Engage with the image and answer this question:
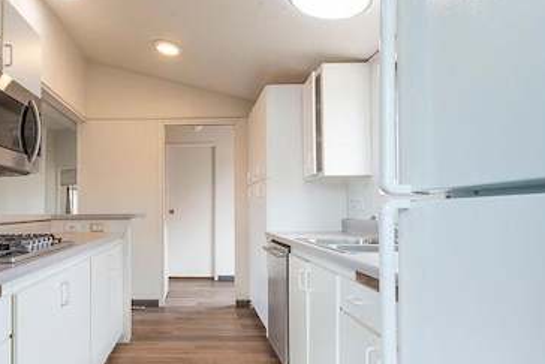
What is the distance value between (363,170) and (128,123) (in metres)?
2.59

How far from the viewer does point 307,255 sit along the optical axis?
6.74 ft

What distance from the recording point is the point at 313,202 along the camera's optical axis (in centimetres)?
328

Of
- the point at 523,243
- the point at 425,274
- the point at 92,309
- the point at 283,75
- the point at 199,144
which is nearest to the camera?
the point at 523,243

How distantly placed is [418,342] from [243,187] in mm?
3741

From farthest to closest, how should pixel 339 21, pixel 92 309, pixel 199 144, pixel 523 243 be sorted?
pixel 199 144
pixel 339 21
pixel 92 309
pixel 523 243

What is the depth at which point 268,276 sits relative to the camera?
2992 mm

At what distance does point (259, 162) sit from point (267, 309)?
49.6 inches

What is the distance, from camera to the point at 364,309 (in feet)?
4.30

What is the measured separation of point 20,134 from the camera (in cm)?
178

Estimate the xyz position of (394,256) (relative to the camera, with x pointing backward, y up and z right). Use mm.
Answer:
(-755, -142, 221)

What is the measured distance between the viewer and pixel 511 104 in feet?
1.82

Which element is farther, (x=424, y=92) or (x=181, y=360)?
(x=181, y=360)

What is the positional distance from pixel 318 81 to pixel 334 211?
3.36 feet

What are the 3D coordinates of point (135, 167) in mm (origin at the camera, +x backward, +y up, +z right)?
(-4133, 148, -1469)

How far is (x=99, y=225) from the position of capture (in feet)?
10.1

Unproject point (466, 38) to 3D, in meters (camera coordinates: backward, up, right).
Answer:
(-0.65, 0.21, 0.28)

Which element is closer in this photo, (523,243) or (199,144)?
(523,243)

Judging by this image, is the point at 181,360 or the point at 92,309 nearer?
the point at 92,309

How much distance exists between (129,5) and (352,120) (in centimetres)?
175

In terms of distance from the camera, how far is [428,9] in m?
0.74

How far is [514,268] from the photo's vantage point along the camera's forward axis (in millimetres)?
531

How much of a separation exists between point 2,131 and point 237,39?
187cm
